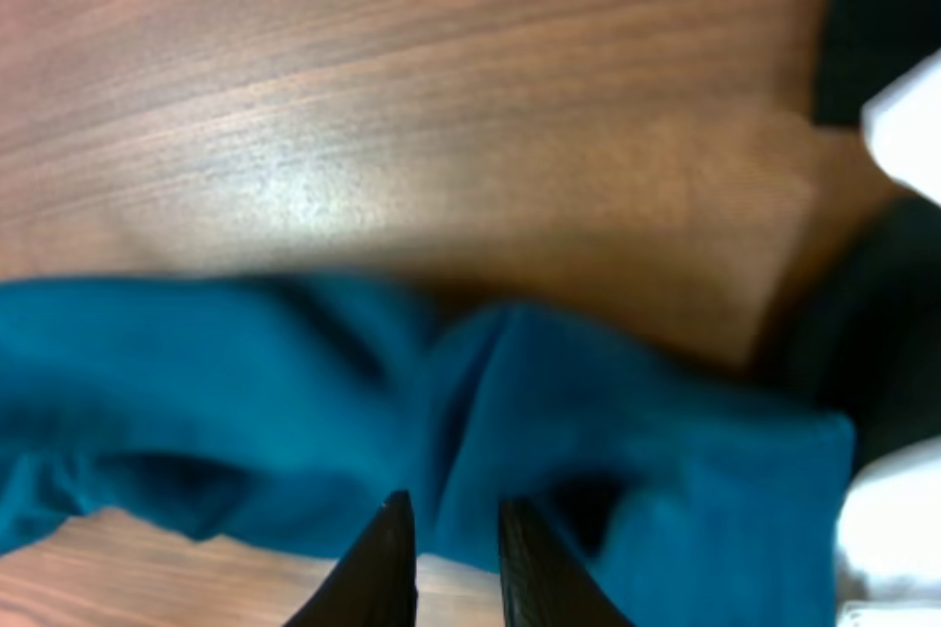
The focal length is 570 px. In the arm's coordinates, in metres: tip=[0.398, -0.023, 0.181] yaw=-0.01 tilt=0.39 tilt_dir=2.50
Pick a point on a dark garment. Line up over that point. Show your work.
Dark garment: at (905, 347)
Going straight down, the gripper lands at: (594, 308)
Gap right in the image ≈ 0.115 m
Gap up in the image ≈ 0.001 m
Image right, in the arm's axes = (cos(yaw), sin(yaw)) = (cos(-0.01), sin(-0.01)) = (1.000, -0.010)
Image up, in the arm's axes = (-sin(yaw), cos(yaw)) = (0.010, 1.000)
Move = gap right · image right + gap up · image up = 0.115 · (1.000, -0.010) + 0.001 · (0.010, 1.000) = (0.115, 0.000) m
Goal = tip + move = (0.398, -0.023) + (0.115, 0.000) = (0.513, -0.023) m
Length of the move = √(0.115² + 0.000²) = 0.115 m
Already lined up (within 0.02 m)? 0.115 ≥ 0.02, so no
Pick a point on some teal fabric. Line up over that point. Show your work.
Teal fabric: at (223, 406)
Going straight down, the gripper lands at: (594, 308)
Gap right in the image ≈ -0.221 m
Gap up in the image ≈ -0.076 m
Image right, in the arm's axes = (cos(yaw), sin(yaw)) = (cos(-0.01), sin(-0.01)) = (1.000, -0.010)
Image up, in the arm's axes = (-sin(yaw), cos(yaw)) = (0.010, 1.000)
Move = gap right · image right + gap up · image up = -0.221 · (1.000, -0.010) + (-0.076) · (0.010, 1.000) = (-0.222, -0.074) m
Goal = tip + move = (0.398, -0.023) + (-0.222, -0.074) = (0.176, -0.097) m
Length of the move = √((-0.222)² + (-0.074)²) = 0.234 m
Already lined up (within 0.02 m)? 0.234 ≥ 0.02, so no
